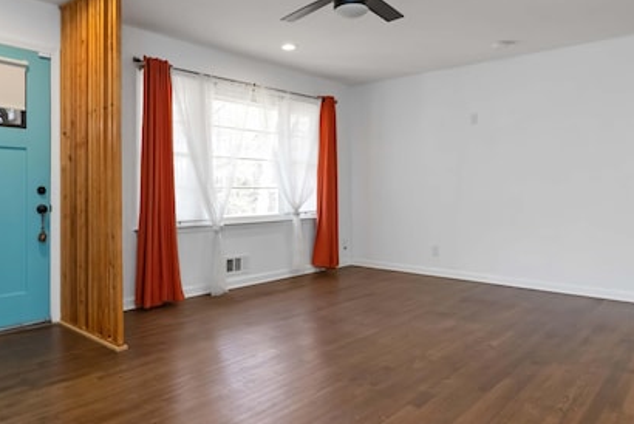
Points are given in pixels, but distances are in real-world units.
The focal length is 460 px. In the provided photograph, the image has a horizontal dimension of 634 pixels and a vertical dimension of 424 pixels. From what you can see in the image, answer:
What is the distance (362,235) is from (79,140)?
4420 mm

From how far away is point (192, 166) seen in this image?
16.0 feet

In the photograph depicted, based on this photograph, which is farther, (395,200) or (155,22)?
(395,200)

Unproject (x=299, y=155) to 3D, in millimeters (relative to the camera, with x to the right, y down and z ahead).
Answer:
(-252, -759, 6207)

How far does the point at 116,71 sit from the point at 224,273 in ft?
8.51

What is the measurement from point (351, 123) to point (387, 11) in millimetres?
4067

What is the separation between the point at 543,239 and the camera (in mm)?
5446

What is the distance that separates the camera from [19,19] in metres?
3.62

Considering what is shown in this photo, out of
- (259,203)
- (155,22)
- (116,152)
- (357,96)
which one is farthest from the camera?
(357,96)

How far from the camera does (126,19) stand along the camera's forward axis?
420cm

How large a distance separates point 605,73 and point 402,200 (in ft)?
8.97

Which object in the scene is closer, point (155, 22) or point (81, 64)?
point (81, 64)

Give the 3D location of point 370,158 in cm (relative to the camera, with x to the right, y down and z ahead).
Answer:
(78, -80, 695)

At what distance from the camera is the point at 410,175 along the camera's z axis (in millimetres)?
6524

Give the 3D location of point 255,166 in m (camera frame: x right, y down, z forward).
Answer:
(-0.76, -0.56, 5.63)

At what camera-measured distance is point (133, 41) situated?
443 centimetres

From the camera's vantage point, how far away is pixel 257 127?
5.60 meters

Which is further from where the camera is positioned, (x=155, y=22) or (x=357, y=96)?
(x=357, y=96)

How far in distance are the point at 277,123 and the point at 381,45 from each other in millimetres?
1581

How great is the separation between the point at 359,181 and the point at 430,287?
2.14m

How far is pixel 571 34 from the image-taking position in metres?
4.80

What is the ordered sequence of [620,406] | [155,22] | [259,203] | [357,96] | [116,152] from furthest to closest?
[357,96]
[259,203]
[155,22]
[116,152]
[620,406]

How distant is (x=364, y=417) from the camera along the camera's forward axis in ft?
7.79
